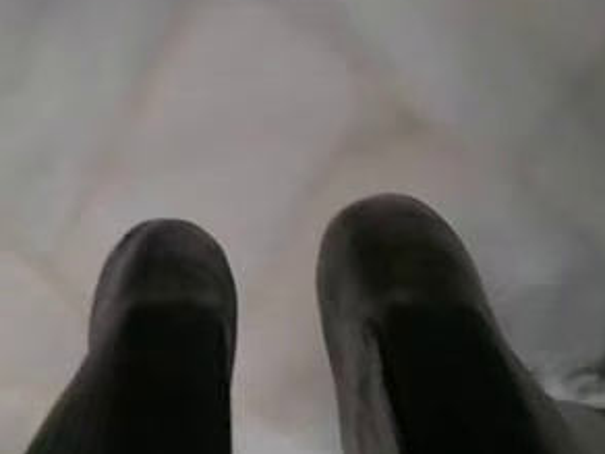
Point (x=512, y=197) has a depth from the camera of 609 millimeters.
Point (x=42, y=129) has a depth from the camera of 605 millimeters.
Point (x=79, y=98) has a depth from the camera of 604 millimeters.
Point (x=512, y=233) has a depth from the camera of 610 millimeters.
